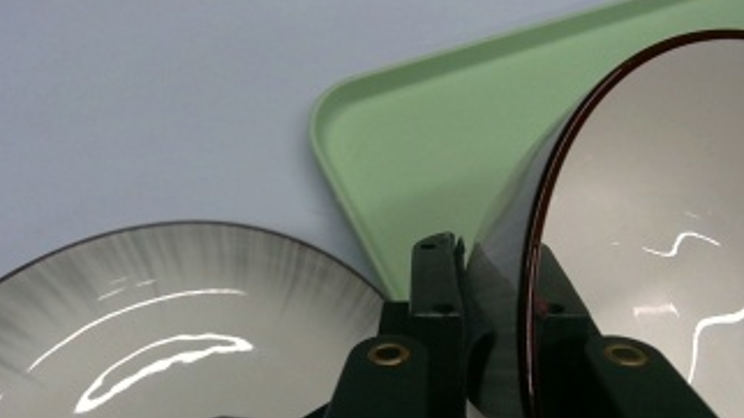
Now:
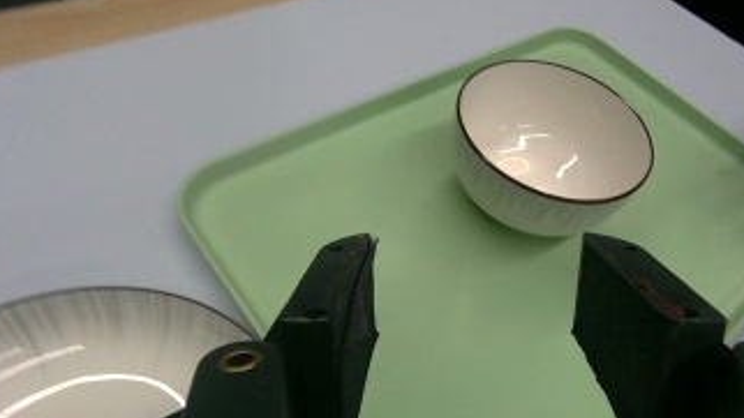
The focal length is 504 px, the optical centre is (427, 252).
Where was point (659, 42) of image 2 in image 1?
out of view
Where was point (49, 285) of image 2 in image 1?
[164, 202]
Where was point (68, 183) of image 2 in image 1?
[185, 81]
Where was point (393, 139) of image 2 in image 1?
[549, 80]
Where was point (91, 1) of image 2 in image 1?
out of view
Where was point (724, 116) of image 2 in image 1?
out of view
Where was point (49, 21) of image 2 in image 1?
out of view
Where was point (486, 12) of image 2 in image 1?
out of view
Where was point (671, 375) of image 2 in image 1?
on the gripper
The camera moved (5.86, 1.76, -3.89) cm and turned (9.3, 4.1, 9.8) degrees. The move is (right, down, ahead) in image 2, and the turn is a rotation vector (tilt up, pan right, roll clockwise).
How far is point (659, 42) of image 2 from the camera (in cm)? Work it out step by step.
In image 1: out of view, so can't triangulate
Depth by eye ≈ 47.9 cm
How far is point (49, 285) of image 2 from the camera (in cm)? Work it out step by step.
In image 1: (164, 202)
Lens distortion: small
Corrected for the turn = (164, 202) rotated by (-9.3, -4.1, -9.8) degrees = (117, 334)
Shift in x = 117 − 49 = 68 px
Pixels from centre = 117 − 427 = -310 px
Depth = (focal length × move right − pixels from centre × move ahead) / shift = (504 × 5.86 − (-310) × (-3.89)) / 68 = (2953.44 − 1205.9) / 68 = 1747.54 / 68 = 25.7 cm
